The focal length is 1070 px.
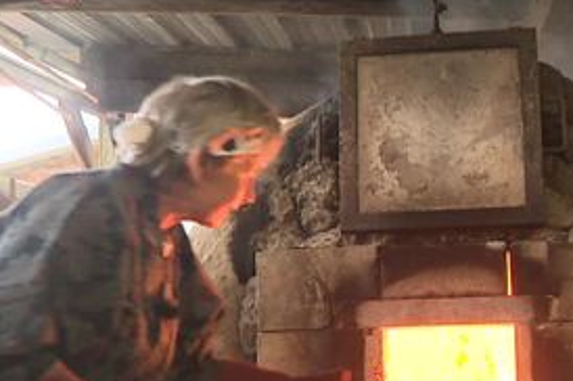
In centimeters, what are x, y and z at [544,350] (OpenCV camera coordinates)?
(84, 52, 353)

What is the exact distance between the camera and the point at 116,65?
5102 millimetres

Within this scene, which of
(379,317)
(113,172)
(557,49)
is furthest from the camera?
(557,49)

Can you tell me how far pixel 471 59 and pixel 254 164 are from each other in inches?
44.0

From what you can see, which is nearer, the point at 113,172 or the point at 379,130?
the point at 113,172

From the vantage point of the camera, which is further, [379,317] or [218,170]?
[379,317]

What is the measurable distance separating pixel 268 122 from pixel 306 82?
2324 mm

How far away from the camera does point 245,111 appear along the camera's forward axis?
2.82 metres

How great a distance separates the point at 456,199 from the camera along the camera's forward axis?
11.7ft

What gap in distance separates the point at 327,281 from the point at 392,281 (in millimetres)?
220

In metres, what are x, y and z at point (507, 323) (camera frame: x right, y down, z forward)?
(0.71, 0.43, 3.48)

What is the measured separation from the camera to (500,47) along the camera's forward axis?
365 centimetres

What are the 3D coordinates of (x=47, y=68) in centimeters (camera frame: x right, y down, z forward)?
(-110, -56, 491)

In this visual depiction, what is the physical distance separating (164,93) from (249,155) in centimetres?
30

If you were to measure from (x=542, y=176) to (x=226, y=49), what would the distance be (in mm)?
1955

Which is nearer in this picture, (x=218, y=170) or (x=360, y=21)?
(x=218, y=170)

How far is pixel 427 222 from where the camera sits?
3.57 metres

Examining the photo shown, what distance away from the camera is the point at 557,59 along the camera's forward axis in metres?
4.70

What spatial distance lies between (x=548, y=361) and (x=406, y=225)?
640 millimetres

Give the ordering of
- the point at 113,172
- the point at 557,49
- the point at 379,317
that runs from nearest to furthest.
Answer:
the point at 113,172 → the point at 379,317 → the point at 557,49

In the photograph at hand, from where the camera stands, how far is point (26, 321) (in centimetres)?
233

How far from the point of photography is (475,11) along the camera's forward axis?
14.5 feet

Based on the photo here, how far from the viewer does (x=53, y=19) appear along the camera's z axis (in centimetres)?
466
